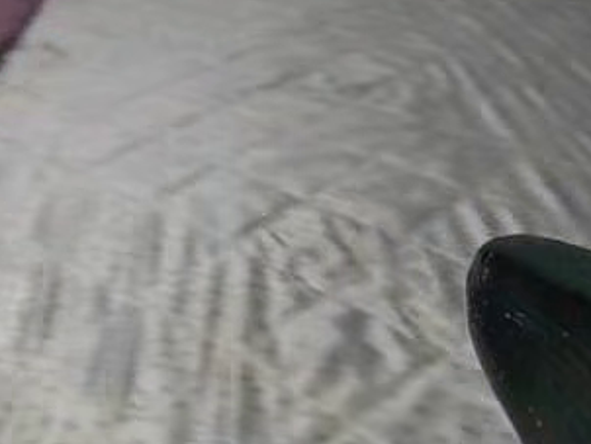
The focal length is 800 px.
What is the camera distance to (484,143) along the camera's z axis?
76.7 centimetres

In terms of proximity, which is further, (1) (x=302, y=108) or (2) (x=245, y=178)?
(1) (x=302, y=108)

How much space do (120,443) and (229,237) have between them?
8.57 inches

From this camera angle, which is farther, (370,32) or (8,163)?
(370,32)

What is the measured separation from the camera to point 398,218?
0.656 metres

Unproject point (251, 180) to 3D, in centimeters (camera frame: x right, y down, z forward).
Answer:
(-4.0, -3.6, 70.5)

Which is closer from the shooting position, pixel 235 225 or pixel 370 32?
pixel 235 225

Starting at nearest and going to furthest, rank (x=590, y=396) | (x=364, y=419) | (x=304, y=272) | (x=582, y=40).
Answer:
(x=590, y=396) → (x=364, y=419) → (x=304, y=272) → (x=582, y=40)

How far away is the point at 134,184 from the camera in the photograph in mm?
702

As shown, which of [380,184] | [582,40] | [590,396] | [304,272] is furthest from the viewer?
[582,40]

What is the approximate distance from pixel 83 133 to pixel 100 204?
0.145m

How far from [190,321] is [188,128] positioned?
0.305m

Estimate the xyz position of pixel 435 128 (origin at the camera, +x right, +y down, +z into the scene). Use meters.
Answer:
(0.131, -0.090, 0.795)

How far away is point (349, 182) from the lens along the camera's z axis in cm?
70.5

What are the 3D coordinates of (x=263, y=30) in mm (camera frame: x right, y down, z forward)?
(-44, -248, 1036)

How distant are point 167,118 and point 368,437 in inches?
18.00

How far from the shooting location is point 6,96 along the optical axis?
87.2 cm

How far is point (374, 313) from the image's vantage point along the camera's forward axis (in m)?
0.554

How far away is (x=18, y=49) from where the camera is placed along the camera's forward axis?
3.254 ft

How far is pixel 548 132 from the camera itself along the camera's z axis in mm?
787

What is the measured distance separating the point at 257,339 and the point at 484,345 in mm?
432

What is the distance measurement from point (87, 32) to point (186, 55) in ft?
0.575

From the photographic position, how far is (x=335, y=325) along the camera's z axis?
543 millimetres
